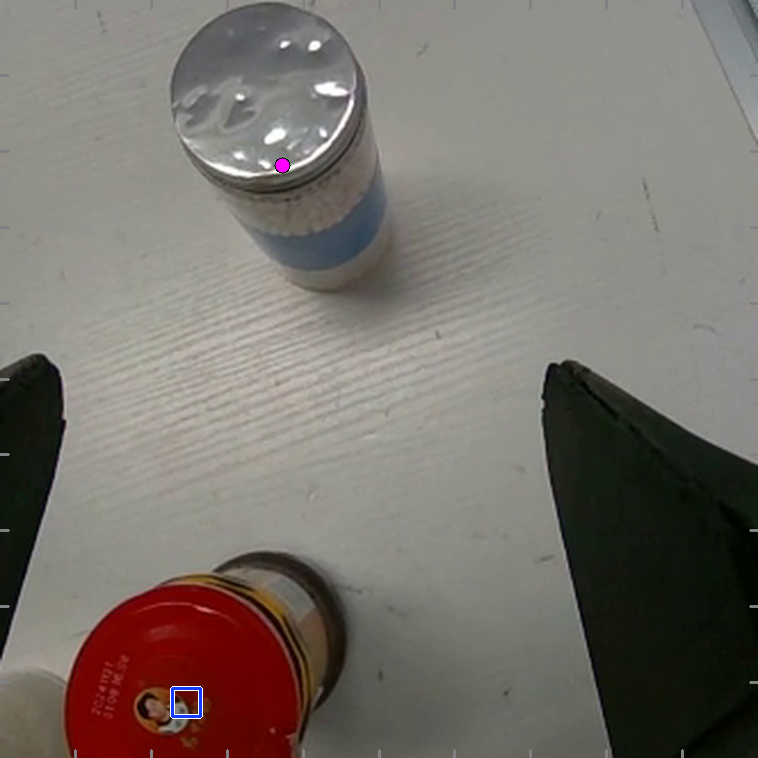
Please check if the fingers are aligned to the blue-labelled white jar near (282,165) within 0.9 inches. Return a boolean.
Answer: False
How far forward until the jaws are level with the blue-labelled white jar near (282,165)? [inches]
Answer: About 4.2 inches
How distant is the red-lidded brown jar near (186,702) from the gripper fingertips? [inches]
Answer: About 5.4 inches
